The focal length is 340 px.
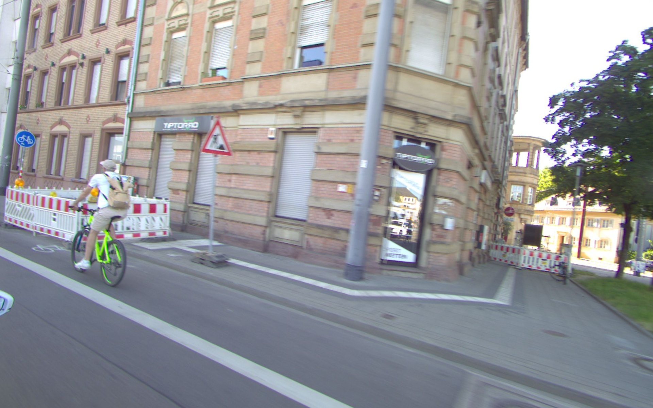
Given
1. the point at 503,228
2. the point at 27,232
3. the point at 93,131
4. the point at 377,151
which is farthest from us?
the point at 503,228

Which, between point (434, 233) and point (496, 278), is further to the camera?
point (496, 278)

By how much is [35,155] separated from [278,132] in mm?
16655

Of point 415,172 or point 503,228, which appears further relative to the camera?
point 503,228

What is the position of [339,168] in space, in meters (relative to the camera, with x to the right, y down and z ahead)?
(0.29, -1.08, 8.32)

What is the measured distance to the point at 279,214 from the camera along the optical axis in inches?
374

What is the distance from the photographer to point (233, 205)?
395 inches

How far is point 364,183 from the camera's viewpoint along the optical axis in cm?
699

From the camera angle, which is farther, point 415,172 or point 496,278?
point 496,278

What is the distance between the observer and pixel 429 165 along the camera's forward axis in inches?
328

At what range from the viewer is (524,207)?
36.3m

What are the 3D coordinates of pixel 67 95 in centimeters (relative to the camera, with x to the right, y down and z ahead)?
(-1273, -553, 1642)

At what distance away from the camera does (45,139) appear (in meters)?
17.1

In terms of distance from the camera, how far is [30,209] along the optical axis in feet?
28.7

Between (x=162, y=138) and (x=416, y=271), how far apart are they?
1040 cm

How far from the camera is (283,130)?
9.36m

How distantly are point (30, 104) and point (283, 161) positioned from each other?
17990 millimetres

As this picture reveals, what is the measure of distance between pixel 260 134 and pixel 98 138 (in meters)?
9.32

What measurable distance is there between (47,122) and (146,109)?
8740 millimetres

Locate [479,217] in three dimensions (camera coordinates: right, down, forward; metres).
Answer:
(6.65, 0.19, 14.77)

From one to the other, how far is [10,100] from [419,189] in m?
24.7

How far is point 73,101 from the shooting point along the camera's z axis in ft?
51.9

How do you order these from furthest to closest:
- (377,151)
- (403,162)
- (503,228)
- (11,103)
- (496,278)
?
(503,228)
(11,103)
(496,278)
(403,162)
(377,151)
